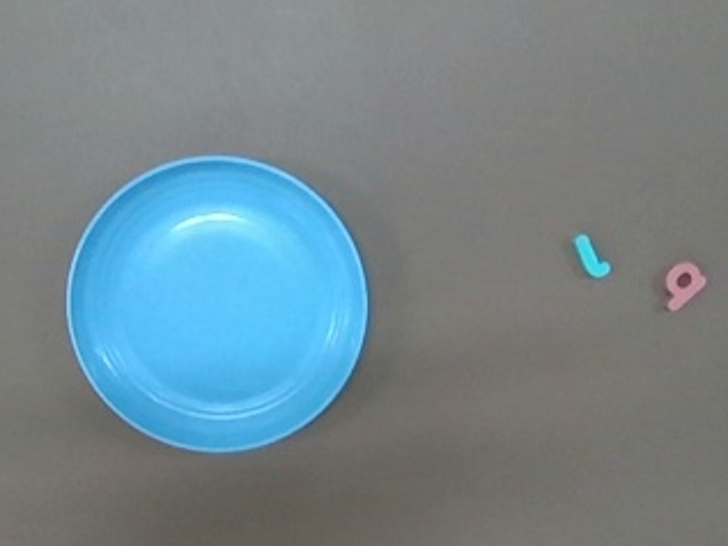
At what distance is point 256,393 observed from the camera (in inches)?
23.82

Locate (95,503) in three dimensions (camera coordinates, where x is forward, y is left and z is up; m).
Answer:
(0.610, 0.190, -0.163)

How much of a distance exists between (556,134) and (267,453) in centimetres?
29.6

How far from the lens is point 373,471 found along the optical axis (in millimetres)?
628

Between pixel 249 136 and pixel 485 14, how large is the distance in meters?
0.175

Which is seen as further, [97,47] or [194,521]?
[194,521]

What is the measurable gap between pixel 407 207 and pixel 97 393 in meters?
0.248

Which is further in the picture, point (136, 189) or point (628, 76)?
point (628, 76)

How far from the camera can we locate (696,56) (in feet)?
2.024

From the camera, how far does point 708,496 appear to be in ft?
2.155

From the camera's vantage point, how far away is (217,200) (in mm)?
588

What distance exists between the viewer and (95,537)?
61.3 cm

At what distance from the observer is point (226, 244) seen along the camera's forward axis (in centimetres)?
59.4

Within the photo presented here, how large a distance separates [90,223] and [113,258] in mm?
32

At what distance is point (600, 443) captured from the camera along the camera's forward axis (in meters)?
0.643

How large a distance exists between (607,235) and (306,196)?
0.211 metres

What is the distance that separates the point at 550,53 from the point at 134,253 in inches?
12.10

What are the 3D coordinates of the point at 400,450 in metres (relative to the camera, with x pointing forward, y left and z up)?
(0.629, -0.025, -0.126)

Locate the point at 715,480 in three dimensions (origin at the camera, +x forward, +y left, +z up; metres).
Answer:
(0.656, -0.253, -0.151)

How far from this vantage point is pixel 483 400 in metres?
0.631
